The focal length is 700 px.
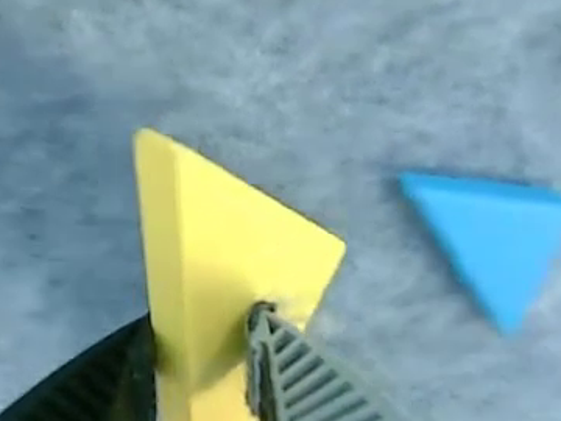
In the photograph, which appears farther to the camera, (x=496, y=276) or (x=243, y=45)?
(x=496, y=276)

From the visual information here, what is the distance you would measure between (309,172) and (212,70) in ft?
0.091

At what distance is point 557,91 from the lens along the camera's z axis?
0.138 meters

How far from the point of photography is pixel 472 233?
0.140m

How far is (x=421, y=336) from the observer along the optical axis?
0.162 metres

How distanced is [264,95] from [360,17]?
21 millimetres

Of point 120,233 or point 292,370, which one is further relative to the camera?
point 120,233

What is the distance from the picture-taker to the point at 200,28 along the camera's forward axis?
0.401 ft

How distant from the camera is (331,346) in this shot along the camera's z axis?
0.525 feet

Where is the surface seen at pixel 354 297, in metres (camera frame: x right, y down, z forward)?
(0.016, 0.019, 0.155)

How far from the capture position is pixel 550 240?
14.4cm

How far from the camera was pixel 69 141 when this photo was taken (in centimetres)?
12.8

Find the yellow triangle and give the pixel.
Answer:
(214, 270)

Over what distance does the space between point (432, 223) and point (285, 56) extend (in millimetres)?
43

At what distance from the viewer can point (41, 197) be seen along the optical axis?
0.133 m

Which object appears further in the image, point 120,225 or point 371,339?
point 371,339

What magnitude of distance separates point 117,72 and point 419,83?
0.055 m

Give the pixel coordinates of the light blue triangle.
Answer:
(493,240)

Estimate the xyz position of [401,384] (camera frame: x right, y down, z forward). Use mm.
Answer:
(28, 41, 168)
